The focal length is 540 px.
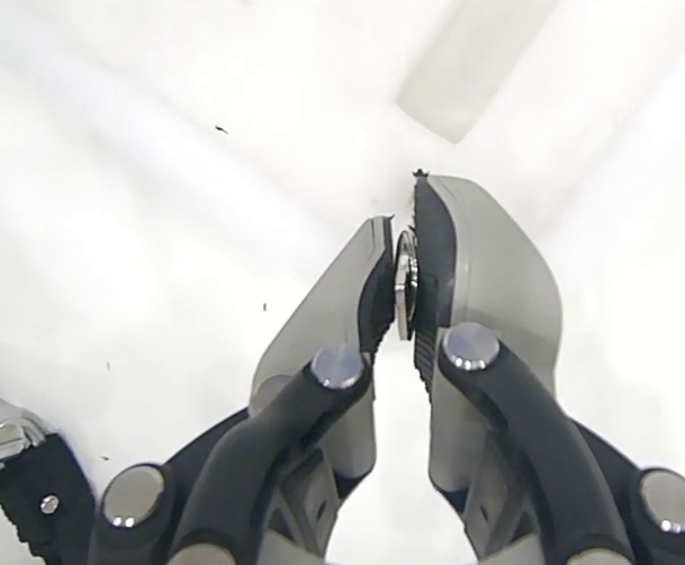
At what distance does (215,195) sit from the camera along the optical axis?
0.699ft

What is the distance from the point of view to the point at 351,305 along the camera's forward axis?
0.102m

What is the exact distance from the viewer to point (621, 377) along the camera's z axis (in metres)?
0.200

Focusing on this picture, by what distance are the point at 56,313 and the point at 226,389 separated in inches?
3.15

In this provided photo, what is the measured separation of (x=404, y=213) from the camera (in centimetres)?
17.3

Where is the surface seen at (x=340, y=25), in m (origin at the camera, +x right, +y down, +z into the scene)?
(-0.002, -0.078, 0.156)

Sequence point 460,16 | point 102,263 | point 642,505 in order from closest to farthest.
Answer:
point 642,505 < point 460,16 < point 102,263

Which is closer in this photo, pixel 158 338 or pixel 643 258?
pixel 643 258

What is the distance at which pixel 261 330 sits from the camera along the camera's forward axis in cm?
22.9

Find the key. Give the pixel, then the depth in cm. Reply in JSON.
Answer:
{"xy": [403, 288], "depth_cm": 11.4}

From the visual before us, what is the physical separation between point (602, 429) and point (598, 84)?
5.42 inches

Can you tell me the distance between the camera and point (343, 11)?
15.4cm

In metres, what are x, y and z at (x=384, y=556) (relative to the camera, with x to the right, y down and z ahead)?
(0.018, 0.124, 0.256)

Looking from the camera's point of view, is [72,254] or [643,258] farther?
[72,254]

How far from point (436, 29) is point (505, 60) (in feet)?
0.075

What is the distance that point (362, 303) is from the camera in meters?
0.103

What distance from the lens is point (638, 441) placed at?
20.7cm
